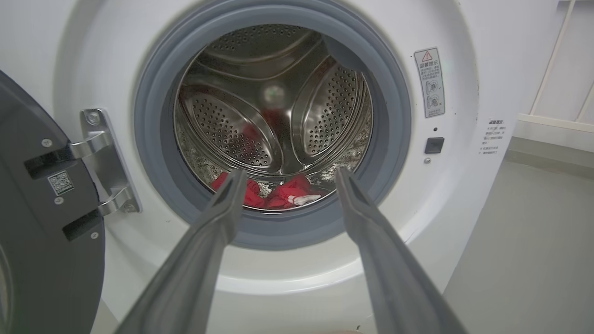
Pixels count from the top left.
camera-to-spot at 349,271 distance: 38.8 centimeters
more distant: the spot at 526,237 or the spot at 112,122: the spot at 526,237
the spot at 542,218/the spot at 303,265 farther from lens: the spot at 542,218
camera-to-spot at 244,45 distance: 56.3 centimeters
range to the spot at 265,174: 74.9 centimeters
